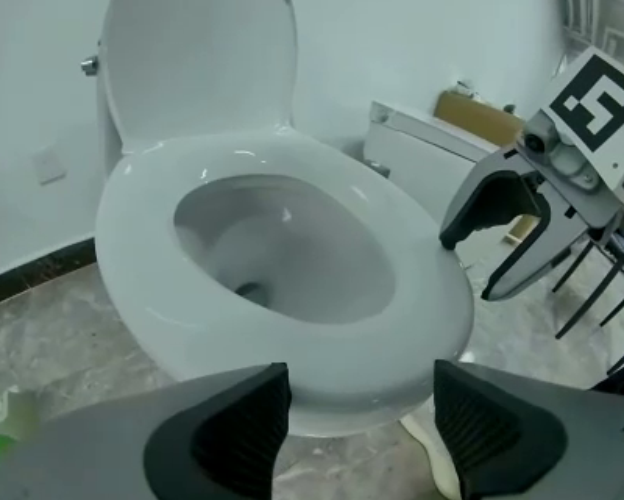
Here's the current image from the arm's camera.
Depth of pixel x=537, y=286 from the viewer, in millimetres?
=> 782 millimetres from the camera.
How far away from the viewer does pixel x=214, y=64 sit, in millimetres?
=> About 354 millimetres from the camera.
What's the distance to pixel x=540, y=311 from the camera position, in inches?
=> Maybe 26.7 inches.
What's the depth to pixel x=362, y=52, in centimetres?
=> It's roughly 77.0 centimetres from the lens.
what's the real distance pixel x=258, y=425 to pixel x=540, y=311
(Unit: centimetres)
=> 114.5 centimetres
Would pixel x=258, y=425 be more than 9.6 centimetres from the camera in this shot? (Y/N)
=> N
